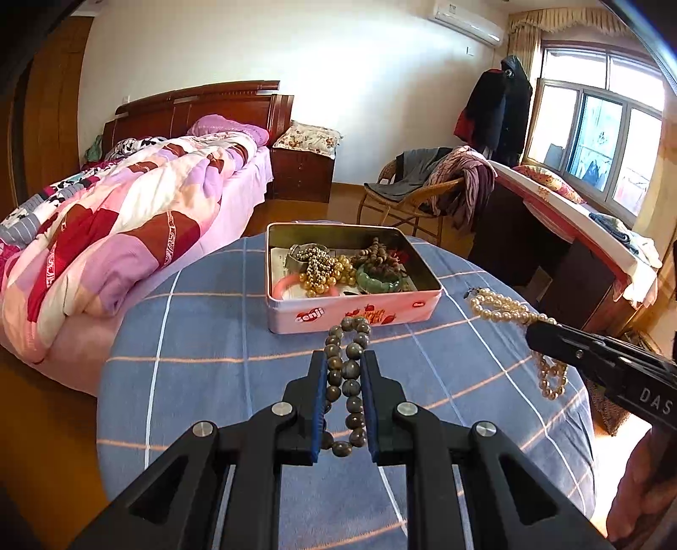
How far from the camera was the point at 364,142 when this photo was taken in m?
2.190

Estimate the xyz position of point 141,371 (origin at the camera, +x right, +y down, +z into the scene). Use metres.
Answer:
(-0.189, 0.075, 0.184)

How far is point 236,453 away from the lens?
6.3 cm

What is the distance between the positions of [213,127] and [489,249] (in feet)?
7.139

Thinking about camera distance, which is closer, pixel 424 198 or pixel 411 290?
pixel 411 290

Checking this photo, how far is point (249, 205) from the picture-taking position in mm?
1394

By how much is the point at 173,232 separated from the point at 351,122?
7.052 ft

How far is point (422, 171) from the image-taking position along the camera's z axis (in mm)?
1361

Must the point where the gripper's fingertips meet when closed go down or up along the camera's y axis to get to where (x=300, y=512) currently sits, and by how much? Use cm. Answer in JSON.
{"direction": "down", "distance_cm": 12.0}

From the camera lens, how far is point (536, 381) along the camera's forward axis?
239mm

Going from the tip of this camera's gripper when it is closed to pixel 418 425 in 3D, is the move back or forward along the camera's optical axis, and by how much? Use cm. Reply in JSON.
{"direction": "back", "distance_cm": 6.1}

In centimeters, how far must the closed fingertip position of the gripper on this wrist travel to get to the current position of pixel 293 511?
12.3

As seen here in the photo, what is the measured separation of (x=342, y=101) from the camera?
75.22 inches

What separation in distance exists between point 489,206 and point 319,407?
178.0cm

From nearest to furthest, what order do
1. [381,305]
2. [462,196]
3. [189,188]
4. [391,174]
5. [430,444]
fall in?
[430,444] → [381,305] → [189,188] → [462,196] → [391,174]

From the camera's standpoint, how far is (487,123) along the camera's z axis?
1.558 meters

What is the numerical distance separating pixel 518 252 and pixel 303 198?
1.742 metres

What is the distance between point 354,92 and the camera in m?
1.859

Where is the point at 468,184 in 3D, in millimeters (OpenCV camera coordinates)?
(570, -480, 999)

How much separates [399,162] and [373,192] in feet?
1.197

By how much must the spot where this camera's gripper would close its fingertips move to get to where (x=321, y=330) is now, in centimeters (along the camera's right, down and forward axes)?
(-2.1, 0.7, 14.4)

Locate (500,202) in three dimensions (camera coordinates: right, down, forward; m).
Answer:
(0.997, -0.561, 1.340)

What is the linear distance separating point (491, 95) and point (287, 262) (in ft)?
7.614

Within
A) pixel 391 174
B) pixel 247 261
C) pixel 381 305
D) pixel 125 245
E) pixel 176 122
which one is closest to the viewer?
pixel 381 305

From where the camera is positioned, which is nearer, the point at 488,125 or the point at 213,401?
the point at 213,401

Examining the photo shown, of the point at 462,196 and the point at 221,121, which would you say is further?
the point at 221,121

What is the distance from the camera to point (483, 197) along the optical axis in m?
1.093
